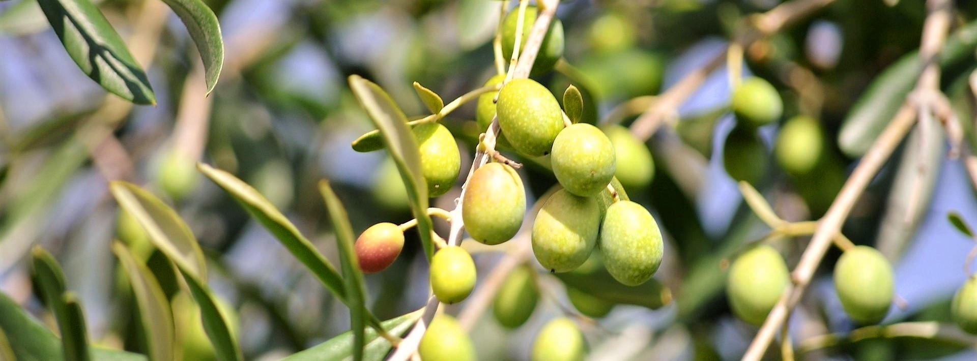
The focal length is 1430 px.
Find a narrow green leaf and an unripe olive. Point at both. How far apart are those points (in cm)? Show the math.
Narrow green leaf: at (398, 149), depth ≈ 29.8 cm
Unripe olive: at (630, 243), depth ≈ 33.2 cm
Difference in the image plane ≈ 5.6 cm
Depth difference = 33.2 - 29.8 = 3.4 cm
Straight-line distance = √(difference in the image plane² + depth difference²) = √(5.6² + 3.4²) = 6.6 cm
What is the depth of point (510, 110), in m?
0.323
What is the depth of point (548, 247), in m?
0.329
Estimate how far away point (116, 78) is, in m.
0.372
